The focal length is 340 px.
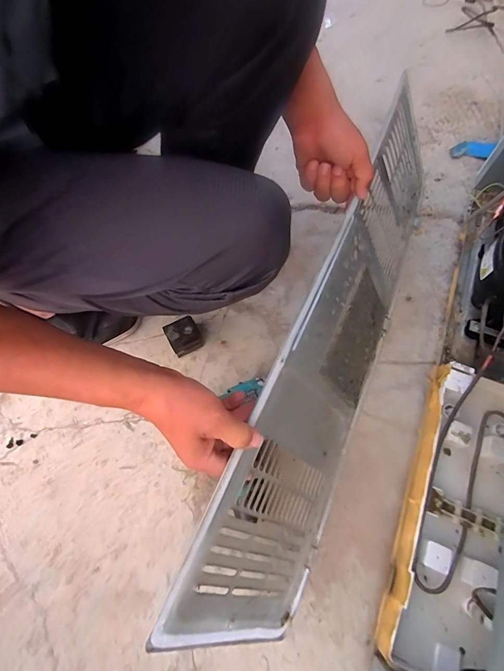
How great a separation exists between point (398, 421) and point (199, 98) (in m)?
0.529

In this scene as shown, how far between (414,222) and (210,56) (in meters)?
0.548

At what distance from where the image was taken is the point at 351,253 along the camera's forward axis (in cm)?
48.1

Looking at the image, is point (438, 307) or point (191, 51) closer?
point (191, 51)

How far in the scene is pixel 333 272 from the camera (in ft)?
1.482

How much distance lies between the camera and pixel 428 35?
40.01 inches

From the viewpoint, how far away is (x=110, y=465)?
1.789ft

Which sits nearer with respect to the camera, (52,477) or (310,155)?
(310,155)

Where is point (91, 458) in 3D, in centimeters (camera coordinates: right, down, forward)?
(-26.0, 20.0, 54.9)

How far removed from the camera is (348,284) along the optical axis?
486mm

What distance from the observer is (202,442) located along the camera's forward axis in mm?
330

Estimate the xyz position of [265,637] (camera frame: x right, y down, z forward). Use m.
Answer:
(0.017, 0.381, 0.427)

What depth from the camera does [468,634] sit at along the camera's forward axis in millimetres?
420

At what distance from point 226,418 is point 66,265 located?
0.752 ft

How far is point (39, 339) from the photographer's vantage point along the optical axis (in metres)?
0.311

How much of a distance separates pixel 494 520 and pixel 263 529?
323 mm

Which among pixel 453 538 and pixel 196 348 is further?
pixel 196 348

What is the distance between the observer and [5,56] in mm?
223

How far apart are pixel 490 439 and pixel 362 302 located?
0.268 m

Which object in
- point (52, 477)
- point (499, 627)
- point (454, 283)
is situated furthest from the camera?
point (454, 283)

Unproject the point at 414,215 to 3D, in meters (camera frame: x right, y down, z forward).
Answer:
(0.340, -0.251, 0.709)

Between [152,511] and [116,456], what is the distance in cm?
10.4

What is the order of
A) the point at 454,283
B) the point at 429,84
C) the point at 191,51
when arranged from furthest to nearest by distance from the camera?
the point at 429,84
the point at 454,283
the point at 191,51
